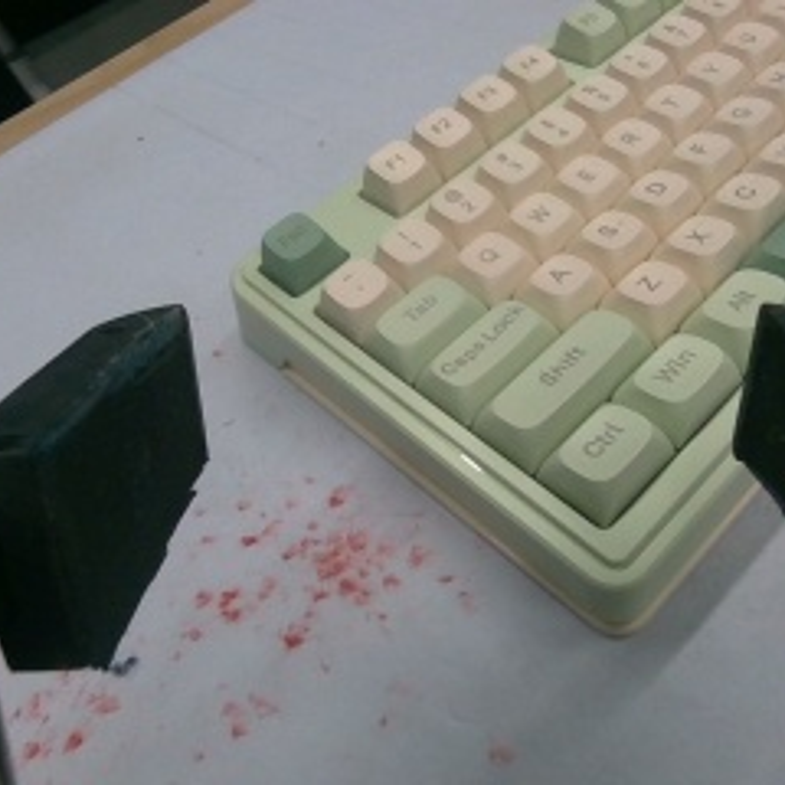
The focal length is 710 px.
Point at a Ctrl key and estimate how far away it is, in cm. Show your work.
Location: (616, 453)
Edges: (568, 502), (647, 423)
Apparent size = sqrt((647 - 568)^2 + (502 - 423)^2) = 112 px
Actual size ≈ 2.2 cm
Distance from the camera = focal length * actual size / apparent size = 710 * 2.2 / 112 = 13.9 cm
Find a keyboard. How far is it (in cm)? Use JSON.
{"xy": [717, 155], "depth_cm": 18.3}
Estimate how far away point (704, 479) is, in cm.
13.9
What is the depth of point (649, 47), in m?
0.214
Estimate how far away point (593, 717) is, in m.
0.136
